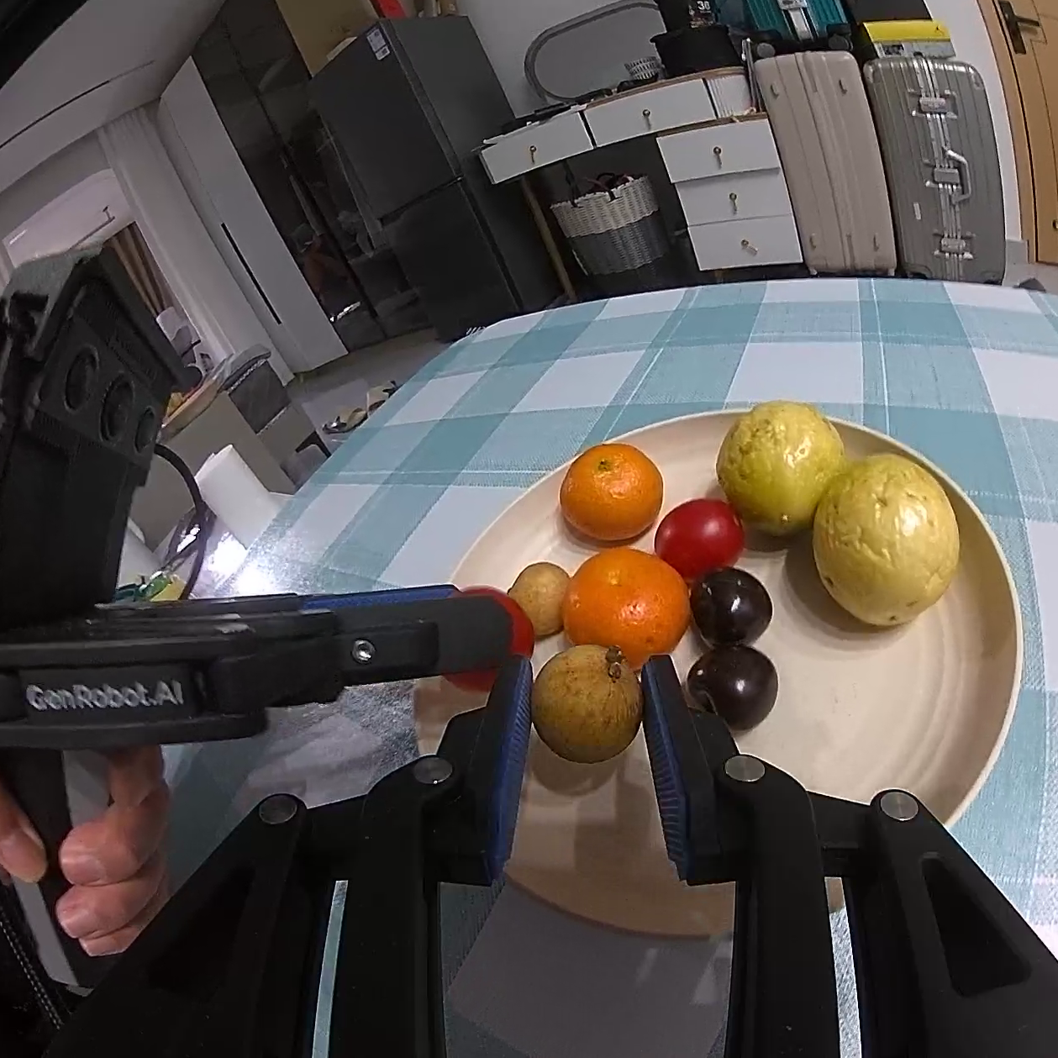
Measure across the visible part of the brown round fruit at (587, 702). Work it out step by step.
Physical size ≈ 2.8 cm
Endpoints: (587, 644), (587, 763)
Size in pixels = 763 - 644 = 119 px
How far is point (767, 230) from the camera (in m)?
1.34
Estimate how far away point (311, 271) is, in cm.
234.8
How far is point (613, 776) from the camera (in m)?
0.14
